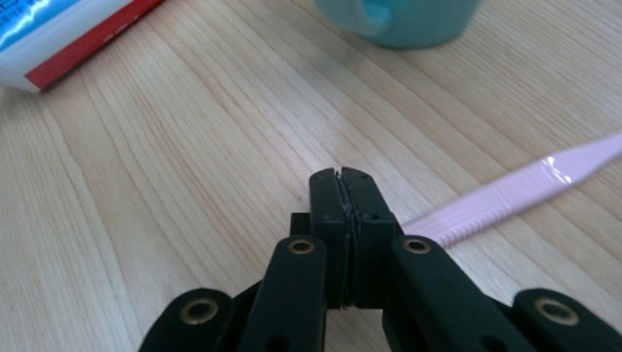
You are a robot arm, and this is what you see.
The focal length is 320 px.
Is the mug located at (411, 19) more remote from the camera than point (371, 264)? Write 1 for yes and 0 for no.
1
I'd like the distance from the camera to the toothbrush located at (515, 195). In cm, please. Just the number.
10.9
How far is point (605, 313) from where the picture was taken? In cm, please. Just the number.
9.2
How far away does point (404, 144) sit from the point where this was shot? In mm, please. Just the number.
123
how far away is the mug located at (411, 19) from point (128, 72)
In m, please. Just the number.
0.138
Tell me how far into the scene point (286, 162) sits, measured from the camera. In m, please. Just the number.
0.127
